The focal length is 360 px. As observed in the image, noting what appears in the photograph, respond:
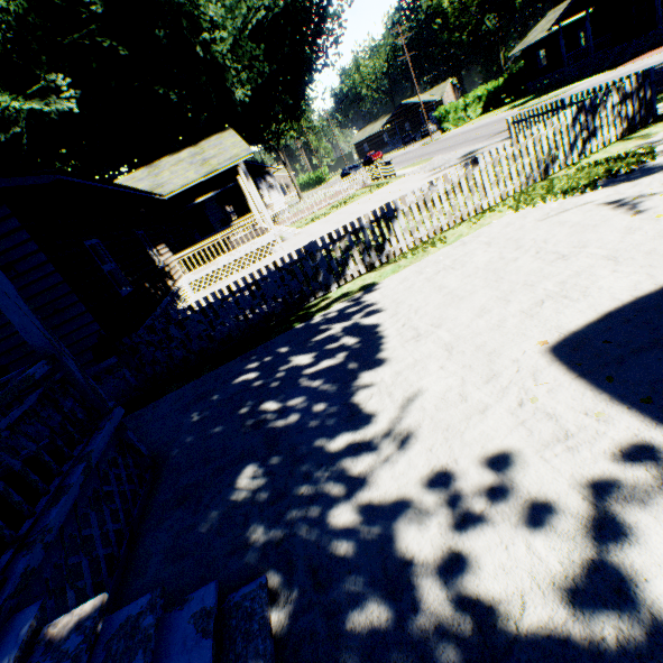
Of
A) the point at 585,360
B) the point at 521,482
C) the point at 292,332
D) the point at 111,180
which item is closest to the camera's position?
the point at 521,482

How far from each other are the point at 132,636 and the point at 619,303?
523 cm

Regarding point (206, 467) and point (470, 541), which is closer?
point (470, 541)

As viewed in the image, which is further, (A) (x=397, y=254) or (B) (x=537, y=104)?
(B) (x=537, y=104)

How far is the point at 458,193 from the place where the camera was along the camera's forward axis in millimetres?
8668

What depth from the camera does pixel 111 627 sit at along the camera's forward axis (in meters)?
2.43

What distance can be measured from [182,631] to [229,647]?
336 millimetres

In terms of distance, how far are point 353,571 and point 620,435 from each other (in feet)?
7.27

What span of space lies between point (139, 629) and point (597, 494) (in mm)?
3127

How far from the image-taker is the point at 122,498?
480cm

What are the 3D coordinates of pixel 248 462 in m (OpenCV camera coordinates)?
(-1.00, 1.58, 4.32)

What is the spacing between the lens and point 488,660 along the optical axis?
1.97 m

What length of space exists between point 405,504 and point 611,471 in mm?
1469

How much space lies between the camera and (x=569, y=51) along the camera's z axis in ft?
116

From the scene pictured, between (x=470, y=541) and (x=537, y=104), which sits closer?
(x=470, y=541)

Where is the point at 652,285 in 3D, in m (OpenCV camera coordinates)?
(3.52, -0.51, 4.00)

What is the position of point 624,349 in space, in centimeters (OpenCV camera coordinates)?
(272, 17, 340)

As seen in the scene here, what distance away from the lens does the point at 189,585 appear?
125 inches

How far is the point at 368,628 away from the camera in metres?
2.32

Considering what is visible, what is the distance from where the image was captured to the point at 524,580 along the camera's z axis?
7.22ft

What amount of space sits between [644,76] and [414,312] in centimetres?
927

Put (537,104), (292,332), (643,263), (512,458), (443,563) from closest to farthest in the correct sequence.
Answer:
1. (443,563)
2. (512,458)
3. (643,263)
4. (292,332)
5. (537,104)

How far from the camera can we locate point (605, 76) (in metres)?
22.7
